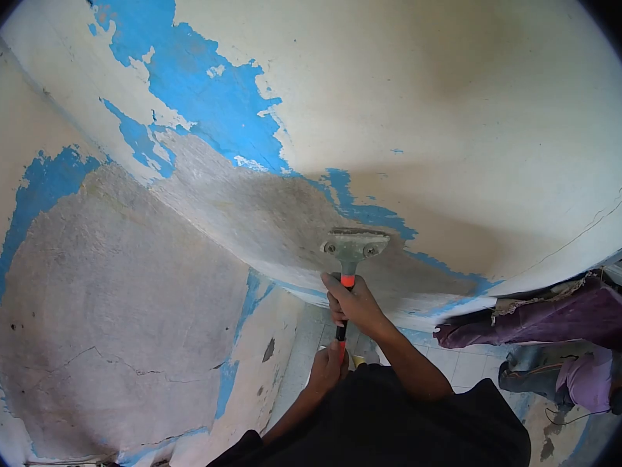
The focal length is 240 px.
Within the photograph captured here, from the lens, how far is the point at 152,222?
48.3 cm

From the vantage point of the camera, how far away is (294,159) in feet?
0.77

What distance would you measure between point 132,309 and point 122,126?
43.7 cm

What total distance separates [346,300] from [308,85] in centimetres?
29.2

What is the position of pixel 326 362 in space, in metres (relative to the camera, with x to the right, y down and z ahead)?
(0.032, 0.241, 0.403)

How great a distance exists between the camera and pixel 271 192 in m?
0.32

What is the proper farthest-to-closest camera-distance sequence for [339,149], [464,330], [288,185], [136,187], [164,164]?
[464,330]
[136,187]
[164,164]
[288,185]
[339,149]

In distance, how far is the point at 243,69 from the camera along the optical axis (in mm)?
140

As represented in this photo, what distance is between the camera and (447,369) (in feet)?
5.02

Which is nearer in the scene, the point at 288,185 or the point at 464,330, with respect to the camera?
the point at 288,185

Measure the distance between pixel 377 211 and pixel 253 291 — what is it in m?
0.90

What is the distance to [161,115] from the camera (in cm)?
20.4

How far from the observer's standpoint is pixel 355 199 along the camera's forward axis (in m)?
0.27

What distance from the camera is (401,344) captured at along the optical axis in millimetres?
345

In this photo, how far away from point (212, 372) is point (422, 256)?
2.929ft

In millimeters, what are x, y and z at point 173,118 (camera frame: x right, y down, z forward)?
(-146, -126, 206)

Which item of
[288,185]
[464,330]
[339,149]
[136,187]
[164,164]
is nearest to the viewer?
[339,149]

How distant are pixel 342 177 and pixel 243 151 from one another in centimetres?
11.1

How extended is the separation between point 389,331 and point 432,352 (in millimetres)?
1670

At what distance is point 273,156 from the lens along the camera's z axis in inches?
9.37

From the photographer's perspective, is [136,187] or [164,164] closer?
[164,164]

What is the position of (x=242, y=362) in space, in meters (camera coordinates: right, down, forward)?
(-0.345, 0.649, 1.051)
